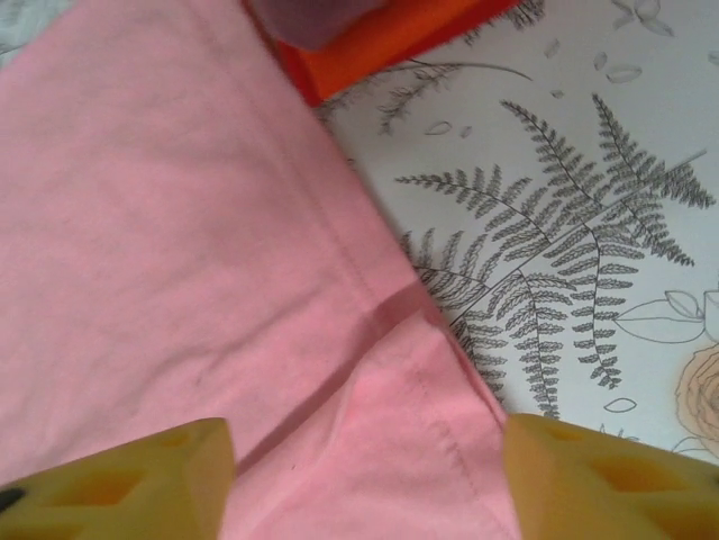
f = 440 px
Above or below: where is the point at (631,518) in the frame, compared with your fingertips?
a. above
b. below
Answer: b
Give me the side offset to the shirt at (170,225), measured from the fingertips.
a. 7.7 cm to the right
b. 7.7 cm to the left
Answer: b
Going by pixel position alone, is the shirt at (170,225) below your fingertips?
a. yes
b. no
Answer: b
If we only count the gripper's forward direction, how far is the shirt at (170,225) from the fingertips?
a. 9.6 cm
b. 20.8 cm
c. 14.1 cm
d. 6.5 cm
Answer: a
